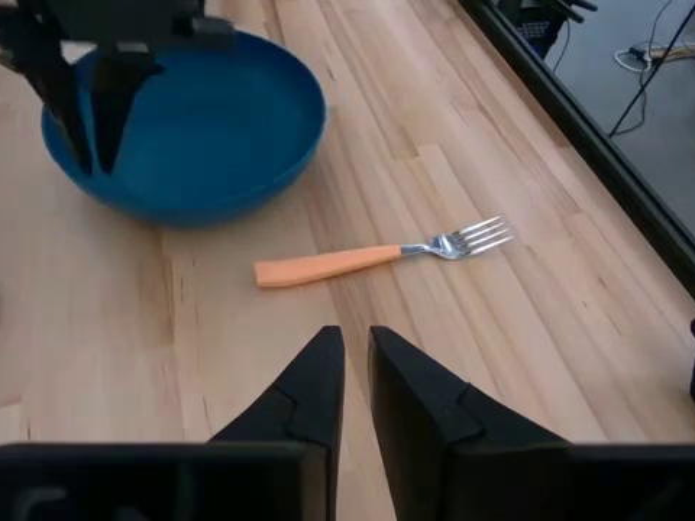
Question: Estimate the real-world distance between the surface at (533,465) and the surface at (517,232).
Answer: Roughly 0.375 meters in a straight line.

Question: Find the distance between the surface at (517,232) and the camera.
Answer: The surface at (517,232) sits about 0.395 meters away.

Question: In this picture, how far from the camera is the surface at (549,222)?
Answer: About 0.406 meters from the camera.

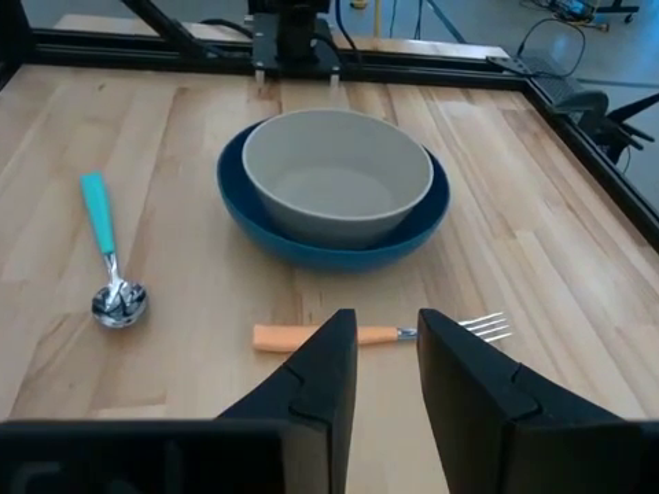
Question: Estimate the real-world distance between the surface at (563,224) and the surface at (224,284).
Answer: Roughly 0.365 meters in a straight line.

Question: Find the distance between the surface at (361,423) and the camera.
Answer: The surface at (361,423) sits about 0.299 meters away.

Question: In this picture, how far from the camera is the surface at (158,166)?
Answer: About 0.480 meters from the camera.

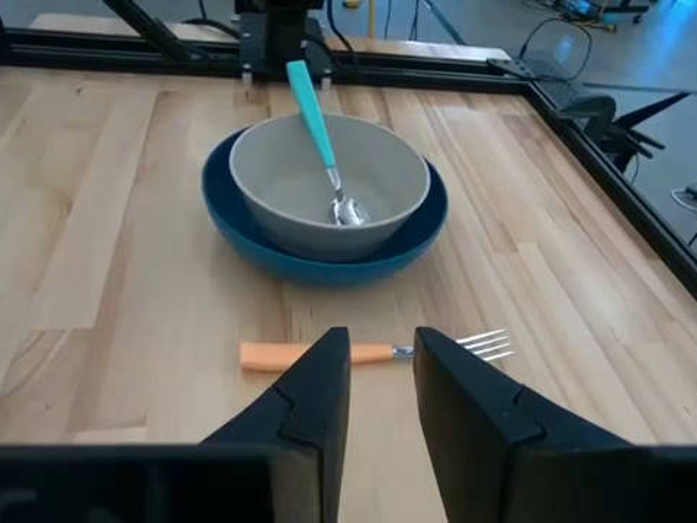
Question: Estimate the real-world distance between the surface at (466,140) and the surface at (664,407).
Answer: Roughly 0.378 meters in a straight line.

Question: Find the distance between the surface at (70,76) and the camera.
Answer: The surface at (70,76) sits about 0.589 meters away.

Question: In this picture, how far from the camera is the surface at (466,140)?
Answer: About 0.606 meters from the camera.

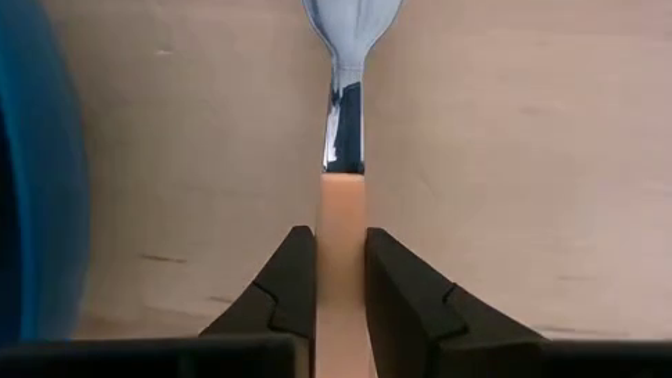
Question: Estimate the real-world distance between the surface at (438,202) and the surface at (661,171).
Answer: Roughly 0.057 meters in a straight line.

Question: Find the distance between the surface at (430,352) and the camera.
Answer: The surface at (430,352) sits about 0.065 meters away.

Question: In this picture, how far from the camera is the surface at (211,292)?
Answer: About 0.133 meters from the camera.

